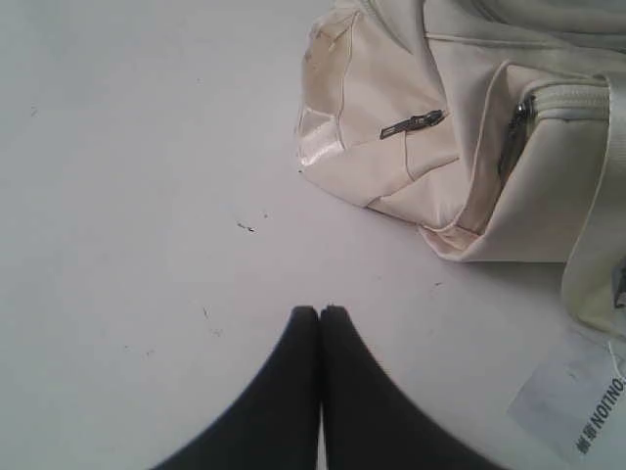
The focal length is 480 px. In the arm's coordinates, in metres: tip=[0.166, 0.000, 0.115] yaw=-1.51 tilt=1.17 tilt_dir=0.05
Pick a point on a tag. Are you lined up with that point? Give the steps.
Tag: at (577, 401)
Where the gripper would land if lowered straight down: below the picture
Gap right in the picture ~ 0.125 m
Gap up in the picture ~ 0.039 m
Picture right, in the arm's axes = (cos(yaw), sin(yaw)) = (cos(-1.51), sin(-1.51)) = (0.061, -0.998)
Picture up, in the arm's axes = (-sin(yaw), cos(yaw)) = (0.998, 0.061)
Move = gap right * picture right + gap up * picture up = 0.125 * (0.061, -0.998) + 0.039 * (0.998, 0.061) = (0.047, -0.122) m
Target = tip + move = (0.166, 0.000) + (0.047, -0.122) = (0.213, -0.122) m
Length of the move = sqrt(0.047**2 + (-0.122)**2) = 0.131 m
Lined up (within 0.02 m)? 0.131 >= 0.02, so no
